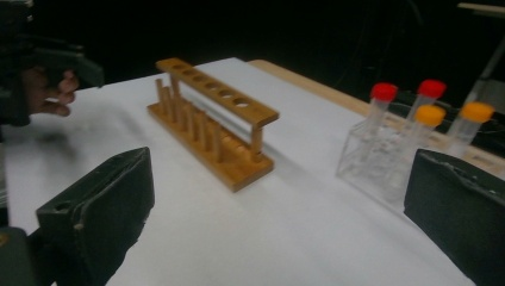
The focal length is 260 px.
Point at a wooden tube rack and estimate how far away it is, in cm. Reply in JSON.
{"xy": [232, 157], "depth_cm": 33.7}
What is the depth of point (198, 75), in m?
0.373
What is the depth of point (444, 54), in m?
1.755
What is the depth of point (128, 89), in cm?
52.7
